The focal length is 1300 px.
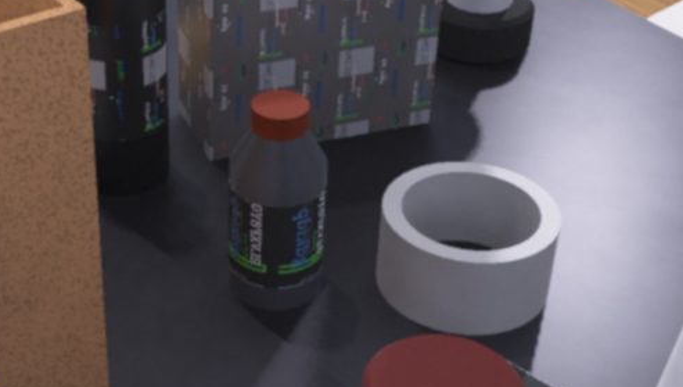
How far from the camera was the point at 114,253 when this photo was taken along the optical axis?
739mm

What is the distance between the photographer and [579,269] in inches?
29.78

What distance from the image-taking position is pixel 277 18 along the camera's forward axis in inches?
31.24

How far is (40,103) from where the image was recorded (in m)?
0.512

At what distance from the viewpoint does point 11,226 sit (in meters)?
0.532

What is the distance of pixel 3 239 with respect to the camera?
0.532 meters
